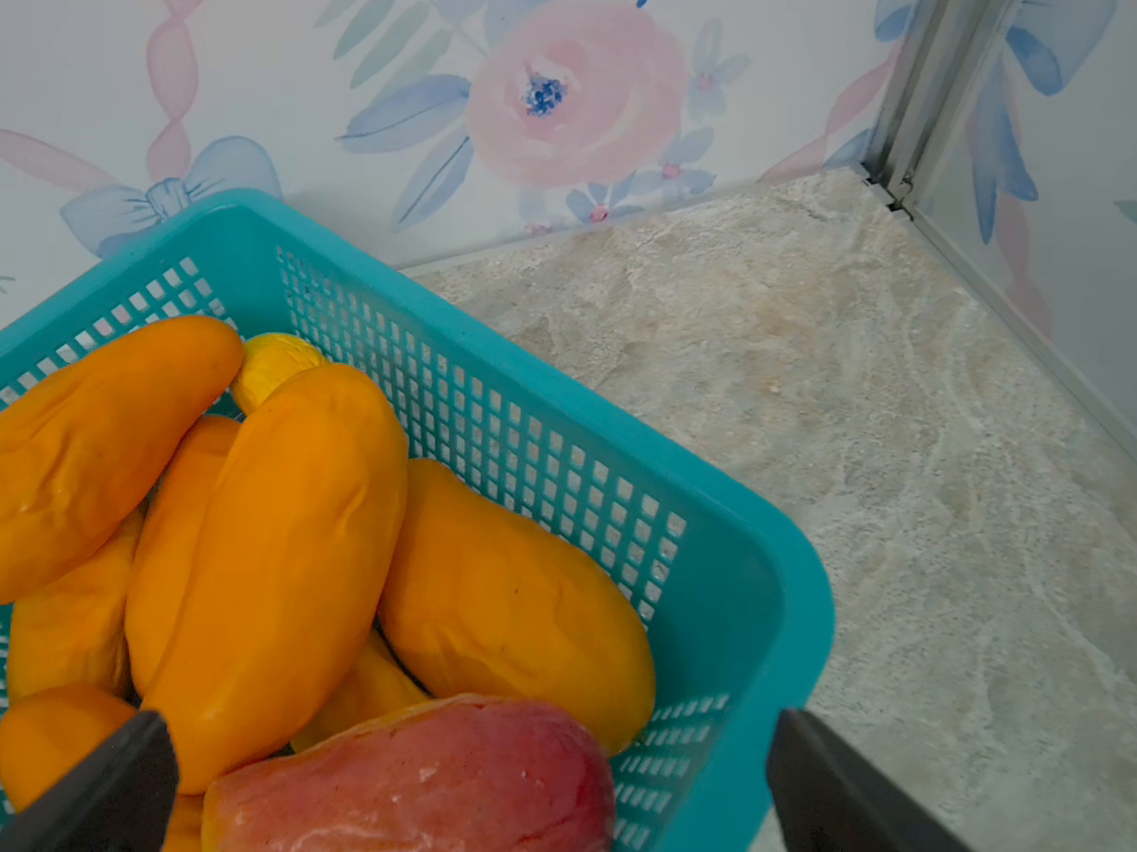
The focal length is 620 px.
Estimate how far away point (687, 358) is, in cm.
37.1
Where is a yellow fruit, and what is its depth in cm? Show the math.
Pixel: (275, 354)
Edge pixels: (231, 389), (304, 340)
Size in pixels = √((304 − 231)² + (389 − 340)²) = 88 px
True size ≈ 4.7 cm
Distance from the camera = focal length × true size ÷ size in pixels = 620 × 4.7 ÷ 88 = 33.1 cm
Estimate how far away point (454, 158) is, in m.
0.434
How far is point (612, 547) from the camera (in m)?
0.258
